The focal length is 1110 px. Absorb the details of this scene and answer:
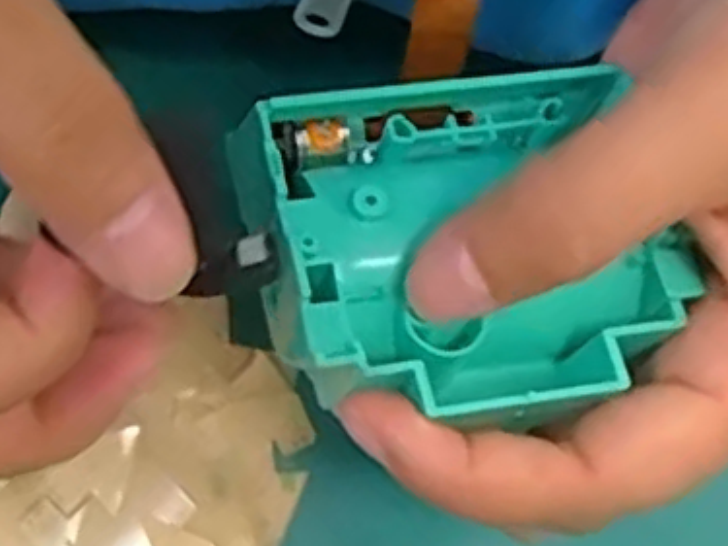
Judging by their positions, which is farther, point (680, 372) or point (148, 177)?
point (680, 372)

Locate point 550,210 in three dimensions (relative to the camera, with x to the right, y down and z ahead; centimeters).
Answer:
(2.9, -1.0, 18.0)

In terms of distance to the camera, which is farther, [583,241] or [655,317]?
[655,317]

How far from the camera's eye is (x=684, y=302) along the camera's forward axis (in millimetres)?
207

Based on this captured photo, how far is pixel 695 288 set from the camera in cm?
20.7

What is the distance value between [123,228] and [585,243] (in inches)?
2.81

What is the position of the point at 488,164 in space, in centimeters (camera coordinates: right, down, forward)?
(2.3, -2.0, 21.4)

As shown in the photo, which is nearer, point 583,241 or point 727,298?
point 583,241

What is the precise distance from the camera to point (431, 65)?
0.220 metres

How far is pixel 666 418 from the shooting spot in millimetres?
196

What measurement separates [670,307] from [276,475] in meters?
0.106

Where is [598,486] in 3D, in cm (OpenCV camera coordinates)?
(3.9, 3.6, 19.2)

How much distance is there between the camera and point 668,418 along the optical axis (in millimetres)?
196

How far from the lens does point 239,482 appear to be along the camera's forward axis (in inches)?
10.41

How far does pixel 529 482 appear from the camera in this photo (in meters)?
0.191

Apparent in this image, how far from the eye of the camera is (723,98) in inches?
7.19

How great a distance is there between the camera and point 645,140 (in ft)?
0.595

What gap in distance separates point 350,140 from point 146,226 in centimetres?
6.7

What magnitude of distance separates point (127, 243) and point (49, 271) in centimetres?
1.9

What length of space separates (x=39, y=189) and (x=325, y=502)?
5.49 inches

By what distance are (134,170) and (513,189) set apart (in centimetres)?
6.2

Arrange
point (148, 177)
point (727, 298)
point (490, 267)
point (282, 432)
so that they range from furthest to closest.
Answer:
point (282, 432) > point (727, 298) > point (490, 267) > point (148, 177)

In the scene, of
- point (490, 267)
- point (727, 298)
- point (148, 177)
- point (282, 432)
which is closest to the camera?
point (148, 177)
